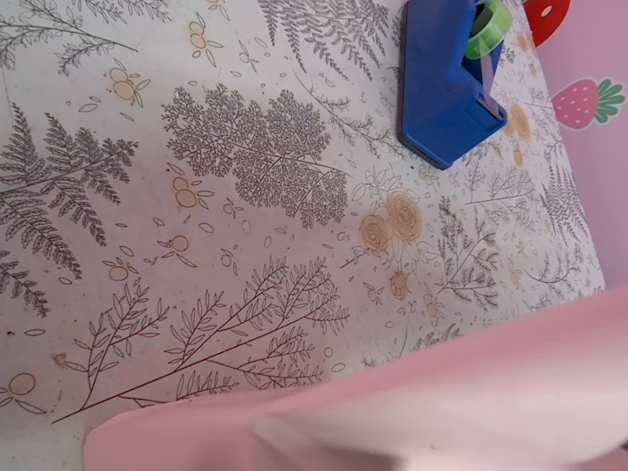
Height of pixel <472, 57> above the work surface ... 54 mm
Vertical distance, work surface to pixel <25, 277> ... 0 mm
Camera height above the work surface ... 204 mm
